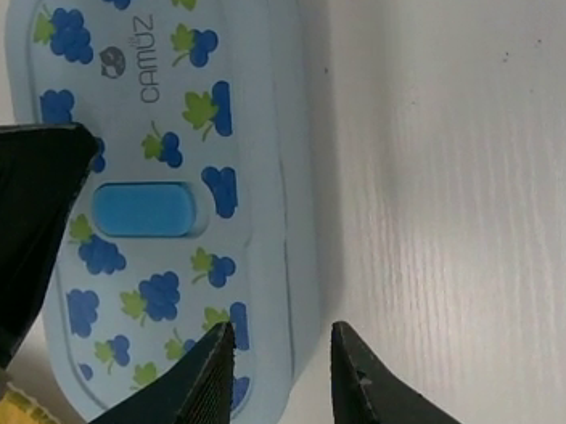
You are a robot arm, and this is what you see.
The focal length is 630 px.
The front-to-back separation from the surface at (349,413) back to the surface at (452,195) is 12.9 cm.
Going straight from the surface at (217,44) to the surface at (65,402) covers 21.6 cm.
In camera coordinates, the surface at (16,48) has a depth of 22.4 cm.
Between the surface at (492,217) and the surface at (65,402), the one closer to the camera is the surface at (492,217).
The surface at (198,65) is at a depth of 20.5 cm.
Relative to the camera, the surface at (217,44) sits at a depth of 20.2 cm.
